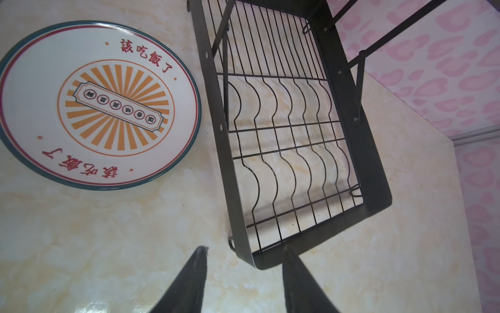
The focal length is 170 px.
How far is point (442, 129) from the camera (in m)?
0.627
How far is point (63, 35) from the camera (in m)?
0.206
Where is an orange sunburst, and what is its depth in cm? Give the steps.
Location: (96, 113)
Opposite edges: (116, 60), (116, 155)
Apparent size = 155 - 60 = 95 px
Physical size: about 12.3 cm
Distance from the camera = focal length * physical size / apparent size = 170 * 12.3 / 95 = 22.0 cm
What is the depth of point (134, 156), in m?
0.218
